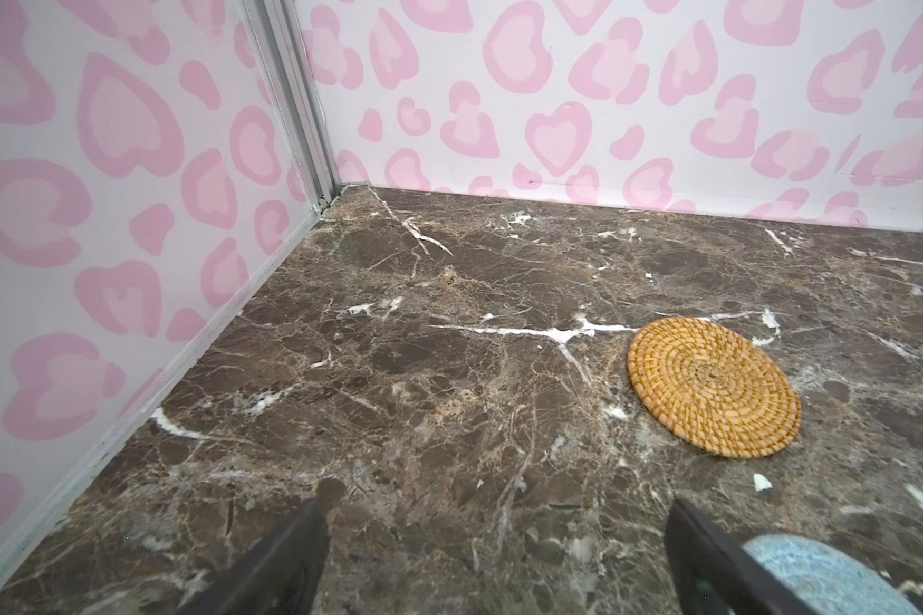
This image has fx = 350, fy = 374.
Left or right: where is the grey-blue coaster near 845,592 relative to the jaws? Right for the grey-blue coaster near 845,592.
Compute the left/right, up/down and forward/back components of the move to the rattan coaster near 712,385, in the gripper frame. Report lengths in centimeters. The gripper should go 14.9 centimeters right, 5.7 centimeters down and 12.8 centimeters forward.
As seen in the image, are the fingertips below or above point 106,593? In the image, the fingertips are above point 106,593.
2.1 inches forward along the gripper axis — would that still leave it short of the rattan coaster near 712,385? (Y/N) Y
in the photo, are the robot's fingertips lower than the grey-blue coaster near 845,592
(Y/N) N.
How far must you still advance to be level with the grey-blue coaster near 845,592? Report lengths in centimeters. About 2.8 centimeters along the axis.
